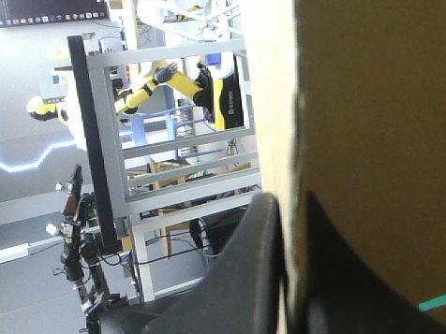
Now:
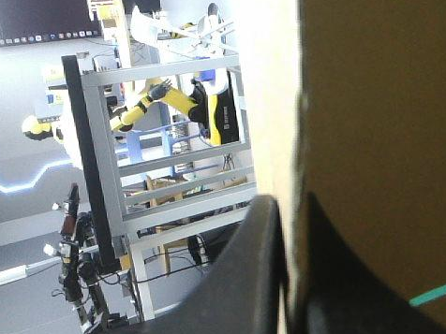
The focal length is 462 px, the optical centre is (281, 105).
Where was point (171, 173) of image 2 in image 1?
[175, 157]
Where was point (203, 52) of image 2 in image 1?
[210, 36]
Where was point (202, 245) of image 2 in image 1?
[204, 229]
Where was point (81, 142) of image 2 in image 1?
[85, 124]
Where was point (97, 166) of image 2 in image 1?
[101, 147]
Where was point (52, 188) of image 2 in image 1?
[56, 168]
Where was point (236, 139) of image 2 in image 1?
[241, 124]
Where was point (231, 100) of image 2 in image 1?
[237, 85]
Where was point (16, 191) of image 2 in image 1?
[20, 170]
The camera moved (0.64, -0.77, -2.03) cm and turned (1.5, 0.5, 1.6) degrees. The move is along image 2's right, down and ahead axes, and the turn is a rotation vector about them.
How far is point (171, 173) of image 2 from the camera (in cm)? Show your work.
In image 1: (175, 157)
Lens distortion: small
Without the rotation = (175, 157) rotated by (-1.5, -0.5, -1.6) degrees = (172, 172)
Disparity in x = 172 - 171 = 1 px, too small to triangulate
Estimated depth ≈ 391.6 cm
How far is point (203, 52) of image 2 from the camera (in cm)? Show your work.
In image 1: (210, 36)
Lens distortion: small
Without the rotation = (210, 36) rotated by (-1.5, -0.5, -1.6) degrees = (204, 50)
Disparity in y = 50 - 52 = -2 px, too small to triangulate
Estimated depth ≈ 261.1 cm
